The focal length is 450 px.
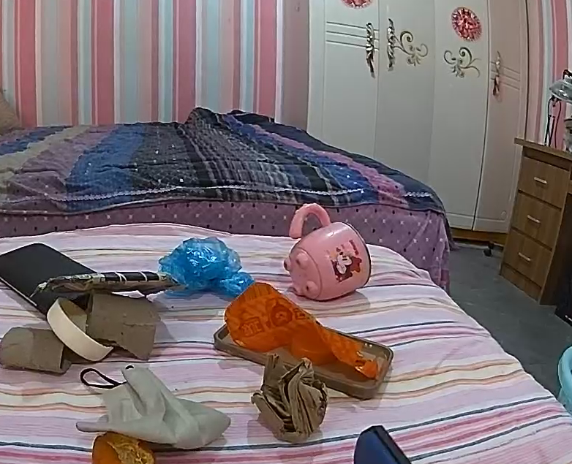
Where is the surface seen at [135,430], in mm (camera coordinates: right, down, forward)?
(-79, 108, 219)

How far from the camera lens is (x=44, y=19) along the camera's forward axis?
2459 mm

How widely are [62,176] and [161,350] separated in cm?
84.6

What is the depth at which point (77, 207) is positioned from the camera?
3.095 feet

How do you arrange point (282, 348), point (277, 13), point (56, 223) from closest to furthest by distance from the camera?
point (282, 348), point (56, 223), point (277, 13)

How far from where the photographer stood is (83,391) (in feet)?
0.953

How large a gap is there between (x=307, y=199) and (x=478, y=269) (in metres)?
1.644

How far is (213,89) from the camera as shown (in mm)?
2879

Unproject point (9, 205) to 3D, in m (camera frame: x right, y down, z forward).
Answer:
(-0.628, -0.081, 0.905)

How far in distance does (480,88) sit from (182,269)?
276.9cm

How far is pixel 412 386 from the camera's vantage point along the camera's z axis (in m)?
0.354

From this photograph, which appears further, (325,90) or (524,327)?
(325,90)

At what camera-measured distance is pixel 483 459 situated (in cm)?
27.1

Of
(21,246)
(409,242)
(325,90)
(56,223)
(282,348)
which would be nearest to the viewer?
(282,348)

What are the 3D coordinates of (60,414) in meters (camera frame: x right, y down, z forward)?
(-0.150, 0.123, 0.260)

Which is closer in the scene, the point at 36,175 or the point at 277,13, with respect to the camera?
the point at 36,175

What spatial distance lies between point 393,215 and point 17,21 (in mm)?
2728

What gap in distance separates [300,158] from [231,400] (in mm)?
1082

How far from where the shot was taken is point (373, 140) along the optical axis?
255.4cm

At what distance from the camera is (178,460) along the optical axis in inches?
9.52

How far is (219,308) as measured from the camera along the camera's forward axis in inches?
17.48

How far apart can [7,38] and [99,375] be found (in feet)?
9.981
